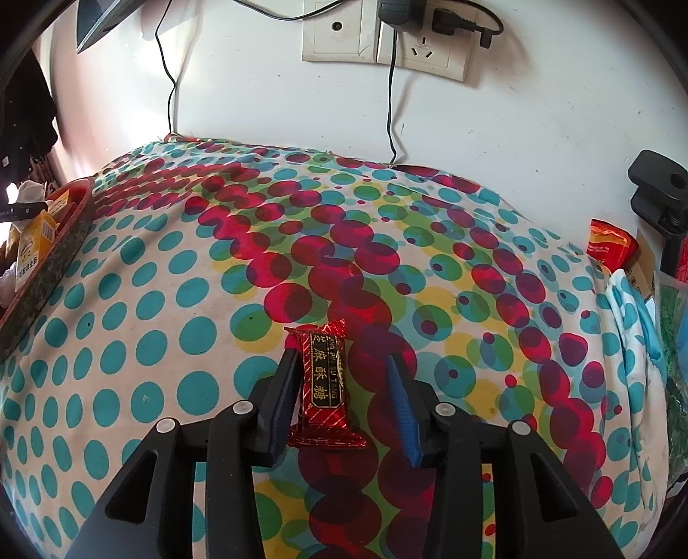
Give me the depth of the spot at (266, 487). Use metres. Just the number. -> 0.088
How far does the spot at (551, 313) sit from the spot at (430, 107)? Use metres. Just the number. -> 0.213
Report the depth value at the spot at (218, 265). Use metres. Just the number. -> 0.166
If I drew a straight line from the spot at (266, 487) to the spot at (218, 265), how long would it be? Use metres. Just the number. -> 0.139
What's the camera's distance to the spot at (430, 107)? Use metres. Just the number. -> 0.202
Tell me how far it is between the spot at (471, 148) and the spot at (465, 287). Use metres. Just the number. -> 0.156
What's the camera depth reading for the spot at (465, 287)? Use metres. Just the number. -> 0.164
